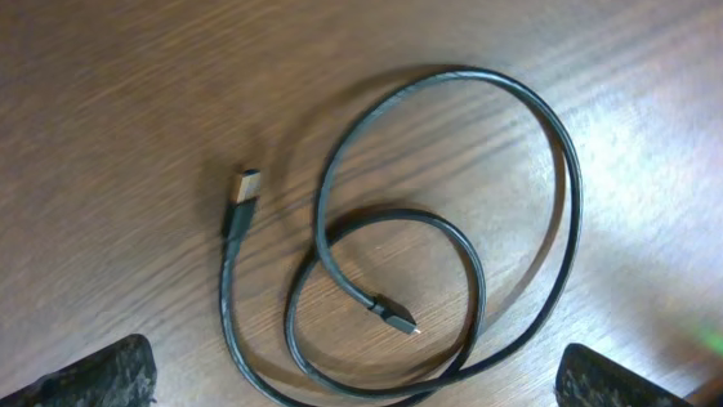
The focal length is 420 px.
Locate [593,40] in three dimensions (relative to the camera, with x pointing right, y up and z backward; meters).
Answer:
(0.118, 0.083, -0.213)

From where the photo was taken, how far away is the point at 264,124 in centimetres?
18.5

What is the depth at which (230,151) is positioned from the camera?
18.5 cm

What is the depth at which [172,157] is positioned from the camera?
0.180 meters

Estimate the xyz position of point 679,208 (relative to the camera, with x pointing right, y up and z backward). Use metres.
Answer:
(0.205, -0.003, -0.265)

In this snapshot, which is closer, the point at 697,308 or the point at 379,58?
the point at 379,58

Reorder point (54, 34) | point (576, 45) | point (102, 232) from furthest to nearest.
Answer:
point (576, 45) > point (102, 232) > point (54, 34)

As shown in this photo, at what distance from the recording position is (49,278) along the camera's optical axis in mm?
182

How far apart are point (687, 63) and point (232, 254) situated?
26.5 cm

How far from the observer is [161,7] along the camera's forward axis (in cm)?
16.2

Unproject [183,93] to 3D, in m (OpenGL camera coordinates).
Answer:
(-0.073, 0.045, -0.173)

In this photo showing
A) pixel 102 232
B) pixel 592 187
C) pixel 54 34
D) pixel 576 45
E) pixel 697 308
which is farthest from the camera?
pixel 697 308

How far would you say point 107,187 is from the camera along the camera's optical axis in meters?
0.177

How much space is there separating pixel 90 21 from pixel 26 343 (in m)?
0.145

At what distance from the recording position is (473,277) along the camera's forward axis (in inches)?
9.43

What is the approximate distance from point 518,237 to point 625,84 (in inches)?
3.96

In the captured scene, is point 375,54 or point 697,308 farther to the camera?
point 697,308

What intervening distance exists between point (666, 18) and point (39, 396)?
0.292 metres

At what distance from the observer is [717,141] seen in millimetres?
255

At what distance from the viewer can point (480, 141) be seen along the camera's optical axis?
21.4 cm

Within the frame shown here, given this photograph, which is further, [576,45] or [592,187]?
[592,187]

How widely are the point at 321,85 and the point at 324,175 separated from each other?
0.040m

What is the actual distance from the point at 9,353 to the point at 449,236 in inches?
8.54
